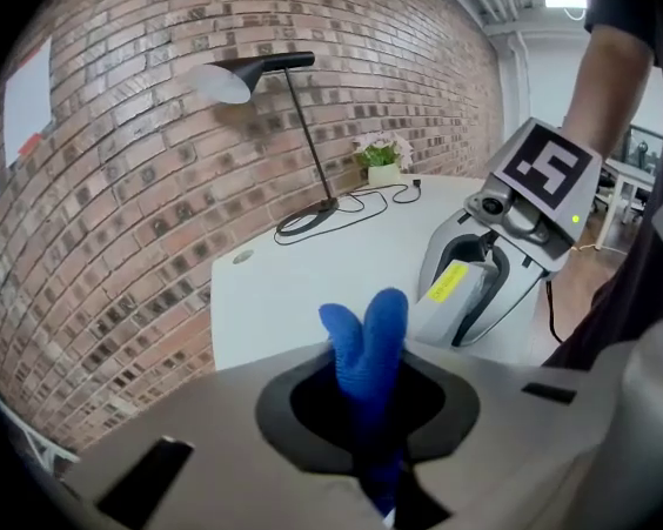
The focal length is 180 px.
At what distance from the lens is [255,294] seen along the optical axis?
0.987 ft

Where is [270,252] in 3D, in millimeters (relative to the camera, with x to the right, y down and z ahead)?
(-142, -29, 412)

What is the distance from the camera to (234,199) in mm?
454

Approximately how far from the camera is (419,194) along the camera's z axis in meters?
0.442

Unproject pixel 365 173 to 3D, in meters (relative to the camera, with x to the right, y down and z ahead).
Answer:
(0.126, -0.366, 0.641)

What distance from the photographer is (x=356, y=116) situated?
1.709 feet

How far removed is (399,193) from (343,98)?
404mm

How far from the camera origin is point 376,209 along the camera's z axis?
1.422 ft

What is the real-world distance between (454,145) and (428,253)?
1364 millimetres

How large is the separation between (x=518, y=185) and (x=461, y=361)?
0.128 meters

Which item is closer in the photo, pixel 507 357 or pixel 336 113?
pixel 507 357

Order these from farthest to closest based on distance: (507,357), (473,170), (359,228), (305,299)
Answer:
1. (473,170)
2. (359,228)
3. (305,299)
4. (507,357)

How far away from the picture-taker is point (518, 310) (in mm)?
123

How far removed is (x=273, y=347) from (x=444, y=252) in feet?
0.718

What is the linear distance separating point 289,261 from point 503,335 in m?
0.348

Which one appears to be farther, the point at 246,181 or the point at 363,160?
the point at 363,160

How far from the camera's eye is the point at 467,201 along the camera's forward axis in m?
0.133

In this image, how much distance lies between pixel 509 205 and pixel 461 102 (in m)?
1.604

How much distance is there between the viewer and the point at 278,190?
508 millimetres

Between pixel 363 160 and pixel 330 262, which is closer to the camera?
pixel 330 262

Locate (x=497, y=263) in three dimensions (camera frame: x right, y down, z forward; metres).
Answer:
(0.144, 0.002, 0.115)

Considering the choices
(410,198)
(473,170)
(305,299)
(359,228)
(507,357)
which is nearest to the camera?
(507,357)

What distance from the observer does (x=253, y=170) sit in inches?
17.64
